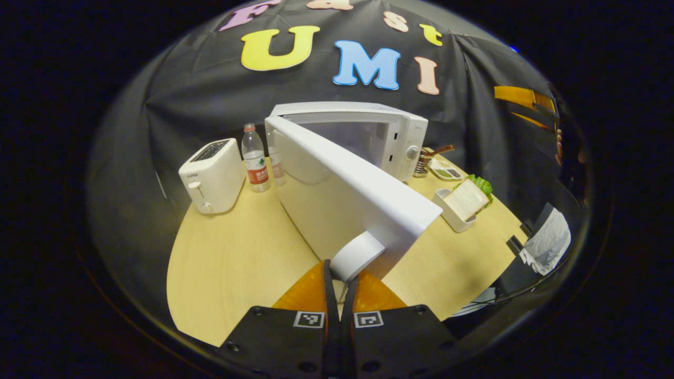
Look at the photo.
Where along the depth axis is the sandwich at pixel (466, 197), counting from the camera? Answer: ~388 mm
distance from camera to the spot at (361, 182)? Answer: ~125 mm
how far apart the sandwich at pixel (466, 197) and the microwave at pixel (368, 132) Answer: ~405 mm
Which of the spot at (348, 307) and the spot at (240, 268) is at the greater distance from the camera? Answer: the spot at (240, 268)
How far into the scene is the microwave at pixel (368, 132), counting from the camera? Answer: ~547 mm
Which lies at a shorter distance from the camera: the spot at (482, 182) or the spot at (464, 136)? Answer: the spot at (482, 182)
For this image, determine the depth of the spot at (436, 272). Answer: ~299 mm
